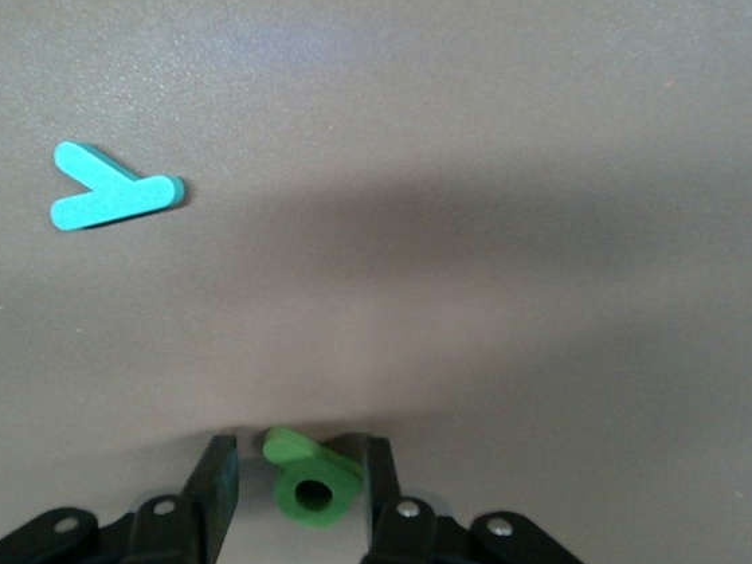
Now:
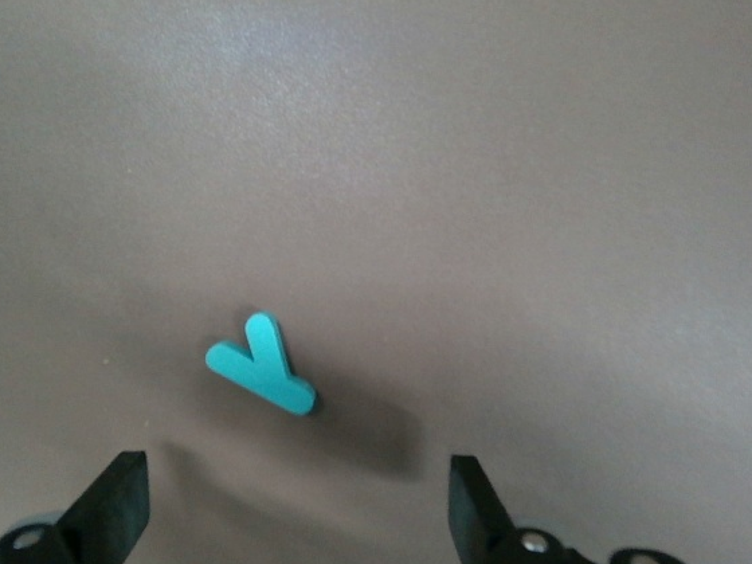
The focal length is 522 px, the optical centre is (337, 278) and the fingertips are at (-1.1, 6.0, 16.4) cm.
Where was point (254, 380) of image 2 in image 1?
[108, 207]
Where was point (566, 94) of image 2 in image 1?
out of view
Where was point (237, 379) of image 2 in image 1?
[93, 219]
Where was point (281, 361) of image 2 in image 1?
[118, 172]
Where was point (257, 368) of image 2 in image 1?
[102, 194]
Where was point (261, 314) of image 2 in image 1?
[62, 145]
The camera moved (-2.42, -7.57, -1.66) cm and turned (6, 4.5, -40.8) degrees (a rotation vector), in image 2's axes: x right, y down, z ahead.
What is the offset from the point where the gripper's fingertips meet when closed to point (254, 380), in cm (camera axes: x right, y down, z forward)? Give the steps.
Match in image 1: (108, 207)
Lens distortion: small
Without the rotation = (108, 207) rotated by (-6, -4.5, 40.8) degrees = (153, 109)
Shift in y = 109 − 380 = -271 px
Pixels from centre = 109 − 278 = -169 px
Depth = (focal length × move down − pixels from centre × move ahead) ÷ shift = (522 × (-7.57) − (-169) × (-1.66)) ÷ (-271) = (-3951.54 − 280.54) ÷ (-271) = -4232.08 ÷ (-271) = 15.6 cm
Right of the camera = (x − centre x) × depth ÷ focal length = (254 − 337) × 15.6 ÷ 522 = -2.5 cm
Down from the camera = (y − centre y) × depth ÷ focal length = (380 − 278) × 15.6 ÷ 522 = 3.0 cm
From the fingertips = (right, down, depth) − fingertips = (-2.5, 3.0, 15.6) − (-1.1, 6.0, 16.4) = (-1.4, -3.0, -0.8) cm
Between the fingers? no
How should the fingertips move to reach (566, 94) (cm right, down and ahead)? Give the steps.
Match in image 1: out of view, so can't triangulate
Depth ≈ 15.3 cm
Right of the camera = (x − centre x) × depth ÷ focal length = (566 − 337) × 15.3 ÷ 522 = 6.7 cm
Down from the camera = (y − centre y) × depth ÷ focal length = (94 − 278) × 15.3 ÷ 522 = -5.4 cm
From the fingertips = (right, down, depth) − fingertips = (6.7, -5.4, 15.3) − (-1.1, 6.0, 16.4) = (7.8, -11.4, -1.1) cm
Between the fingers? no
